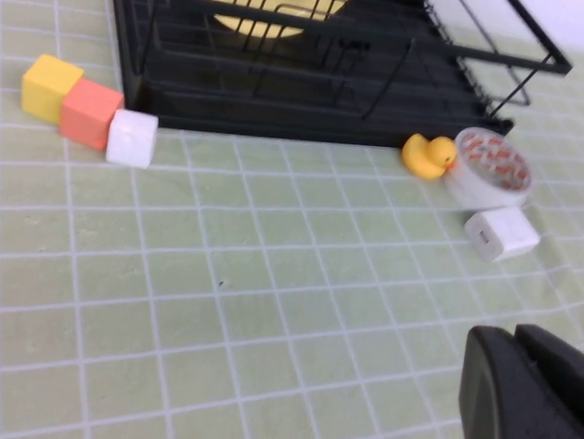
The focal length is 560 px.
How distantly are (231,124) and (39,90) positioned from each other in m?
0.157

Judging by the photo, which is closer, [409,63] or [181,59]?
[181,59]

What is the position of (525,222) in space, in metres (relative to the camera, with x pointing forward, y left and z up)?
(0.553, -0.228, -0.003)

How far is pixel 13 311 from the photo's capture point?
1.154ft

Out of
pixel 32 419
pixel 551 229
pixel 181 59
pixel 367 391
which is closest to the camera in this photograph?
pixel 32 419

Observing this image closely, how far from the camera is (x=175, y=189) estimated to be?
45.6 centimetres

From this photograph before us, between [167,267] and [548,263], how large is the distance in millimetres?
390

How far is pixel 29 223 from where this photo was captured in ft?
1.284

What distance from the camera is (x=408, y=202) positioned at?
21.78 inches

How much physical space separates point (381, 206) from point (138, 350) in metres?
0.269

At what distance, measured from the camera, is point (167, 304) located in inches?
15.44

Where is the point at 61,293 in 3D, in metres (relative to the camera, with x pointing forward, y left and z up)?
(0.370, 0.151, -0.048)

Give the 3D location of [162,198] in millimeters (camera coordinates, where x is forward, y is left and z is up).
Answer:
(446, 102, 17)

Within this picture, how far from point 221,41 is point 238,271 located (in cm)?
25.5

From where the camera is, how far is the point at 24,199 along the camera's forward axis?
0.401m

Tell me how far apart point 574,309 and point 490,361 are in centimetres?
52.0

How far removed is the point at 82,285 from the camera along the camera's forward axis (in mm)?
379

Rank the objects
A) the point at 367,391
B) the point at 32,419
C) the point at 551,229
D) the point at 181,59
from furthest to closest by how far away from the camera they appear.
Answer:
the point at 551,229, the point at 181,59, the point at 367,391, the point at 32,419

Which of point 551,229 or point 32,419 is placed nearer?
point 32,419

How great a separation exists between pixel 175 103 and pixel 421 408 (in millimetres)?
313

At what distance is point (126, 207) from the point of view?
1.405 ft

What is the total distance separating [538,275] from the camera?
559 mm
